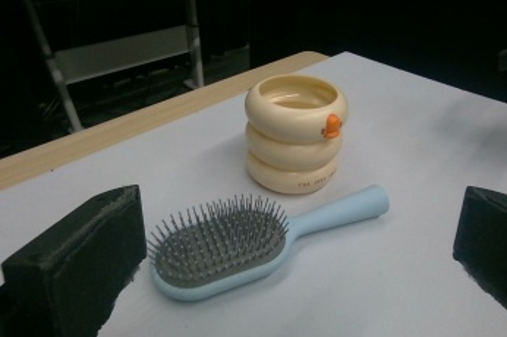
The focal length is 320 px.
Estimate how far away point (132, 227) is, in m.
0.08
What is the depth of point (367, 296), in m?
0.26
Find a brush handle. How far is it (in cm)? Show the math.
Position in the image: (365, 204)
Edge pixels: (333, 201), (339, 225)
Span in the image = sqrt((339 - 333)**2 + (225 - 201)**2) = 25 px
Physical span ~ 2.3 cm
Distance = focal length * physical span / span in the image = 320 * 2.3 / 25 = 29.4 cm
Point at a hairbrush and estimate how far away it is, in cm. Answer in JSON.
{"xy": [220, 246], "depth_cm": 25.7}
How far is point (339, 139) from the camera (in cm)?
32.4
